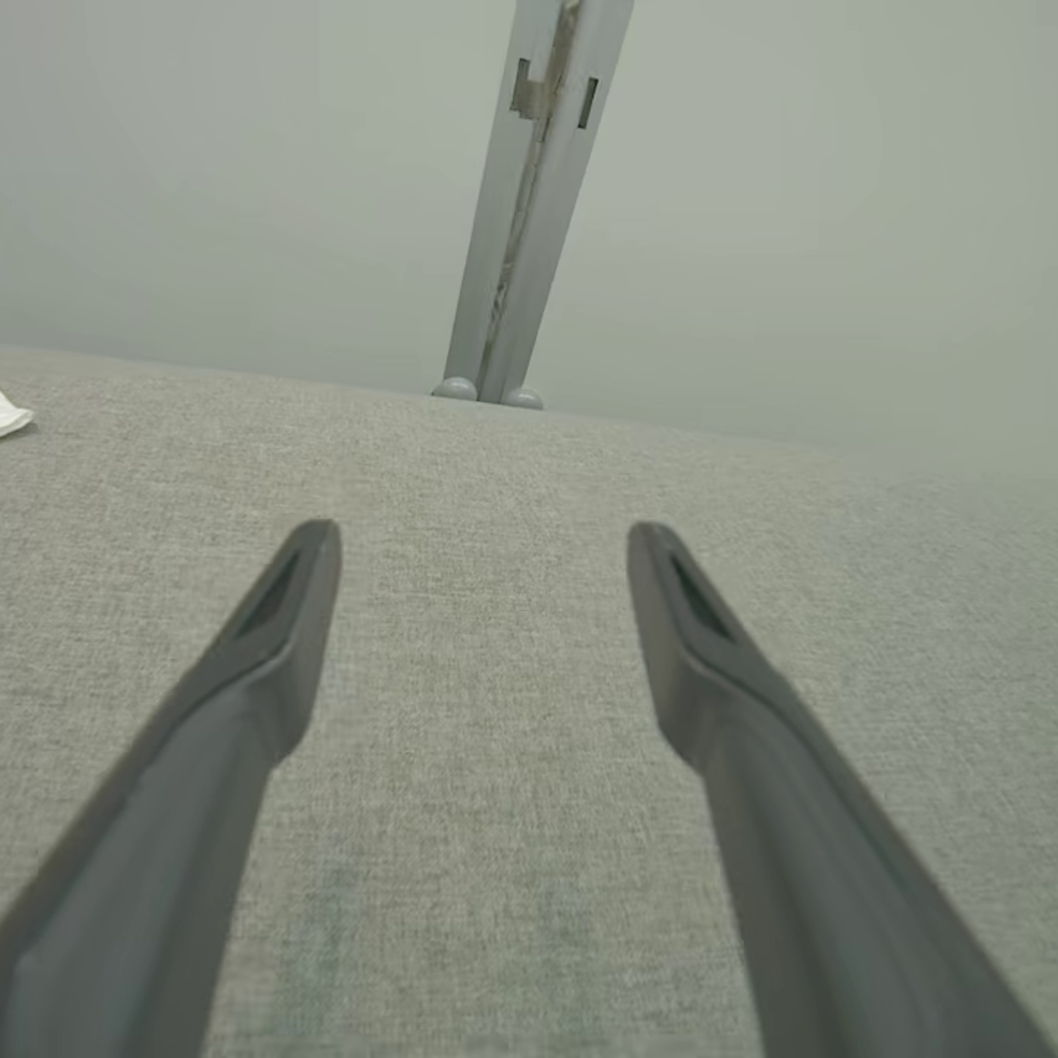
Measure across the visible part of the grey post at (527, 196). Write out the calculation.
Actual span ≈ 8.1 cm
Edges: (479, 186), (575, 207)
Apparent span = √((575 - 479)² + (207 - 186)²) = 98 px
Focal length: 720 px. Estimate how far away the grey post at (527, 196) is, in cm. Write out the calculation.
Distance from the camera = focal length · actual span / apparent span = 720 · 8.1 / 98 = 59.5 cm
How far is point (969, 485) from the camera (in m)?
0.401
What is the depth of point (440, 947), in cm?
14.4
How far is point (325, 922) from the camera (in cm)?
14.4
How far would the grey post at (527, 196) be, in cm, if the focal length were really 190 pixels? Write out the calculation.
Distance from the camera = focal length · actual span / apparent span = 190 · 8.1 / 98 = 15.7 cm
